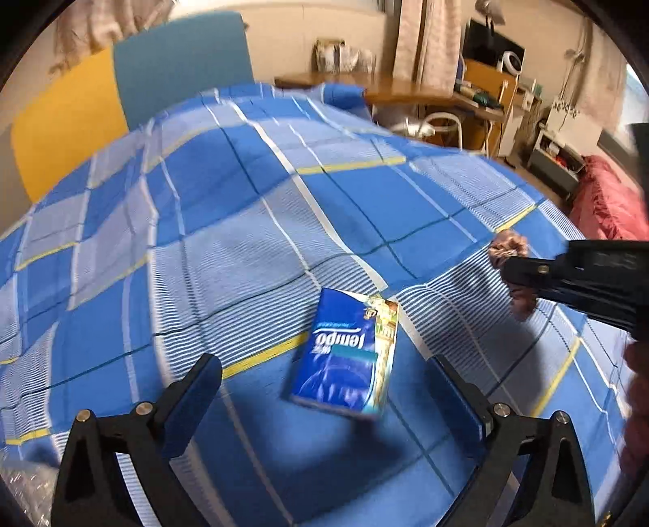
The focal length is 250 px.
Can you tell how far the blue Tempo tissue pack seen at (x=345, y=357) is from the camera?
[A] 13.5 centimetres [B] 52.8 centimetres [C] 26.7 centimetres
[A]
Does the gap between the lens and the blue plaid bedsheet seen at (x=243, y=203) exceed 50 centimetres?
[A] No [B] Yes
[A]
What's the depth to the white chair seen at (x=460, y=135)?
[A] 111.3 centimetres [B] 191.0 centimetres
[A]
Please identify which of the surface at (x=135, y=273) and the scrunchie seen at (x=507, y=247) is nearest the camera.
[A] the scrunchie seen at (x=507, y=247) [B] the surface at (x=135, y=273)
[A]
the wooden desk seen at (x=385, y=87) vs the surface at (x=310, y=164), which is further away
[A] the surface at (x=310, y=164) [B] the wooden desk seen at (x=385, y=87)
[B]
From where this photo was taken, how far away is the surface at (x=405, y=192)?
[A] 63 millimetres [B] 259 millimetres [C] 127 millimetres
[B]
